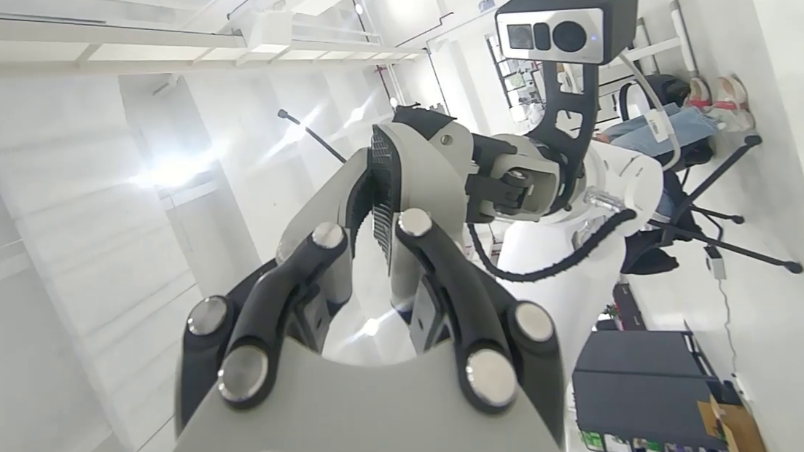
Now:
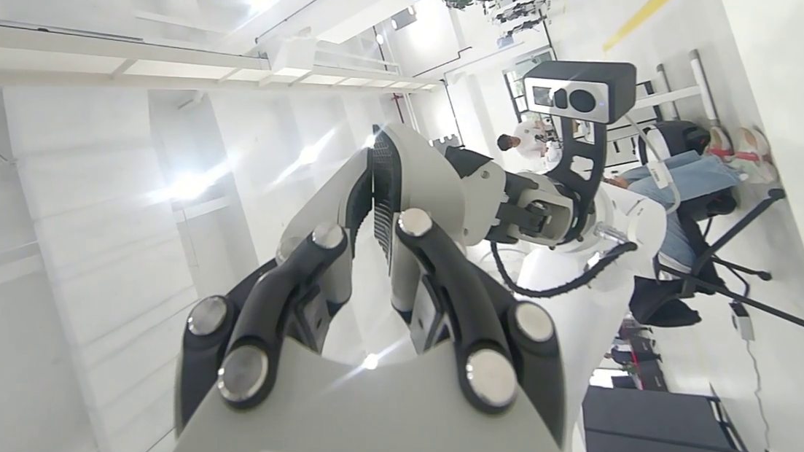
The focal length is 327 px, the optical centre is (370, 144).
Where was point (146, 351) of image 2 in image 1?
[148, 336]
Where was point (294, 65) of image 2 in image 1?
[271, 41]
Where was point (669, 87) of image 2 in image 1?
[649, 40]
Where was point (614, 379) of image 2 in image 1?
[598, 324]
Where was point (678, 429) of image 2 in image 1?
[657, 363]
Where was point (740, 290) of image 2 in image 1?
[715, 234]
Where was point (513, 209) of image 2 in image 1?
[485, 182]
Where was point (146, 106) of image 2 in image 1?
[118, 93]
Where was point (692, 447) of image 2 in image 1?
[670, 378]
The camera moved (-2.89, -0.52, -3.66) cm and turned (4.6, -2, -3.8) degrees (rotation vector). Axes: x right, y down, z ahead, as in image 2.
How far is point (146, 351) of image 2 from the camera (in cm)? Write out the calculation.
In image 1: (148, 336)
Lens distortion: small
Corrected for the turn = (148, 336) rotated by (-4.6, 2, 3.8) degrees = (140, 352)
Disparity in x = 140 - 146 = -6 px, too small to triangulate
Estimated depth ≈ 370.4 cm
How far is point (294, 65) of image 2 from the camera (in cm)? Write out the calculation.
In image 1: (271, 41)
Lens distortion: small
Corrected for the turn = (271, 41) rotated by (-4.6, 2, 3.8) degrees = (291, 64)
Disparity in x = 291 - 294 = -3 px, too small to triangulate
Estimated depth ≈ 535.4 cm
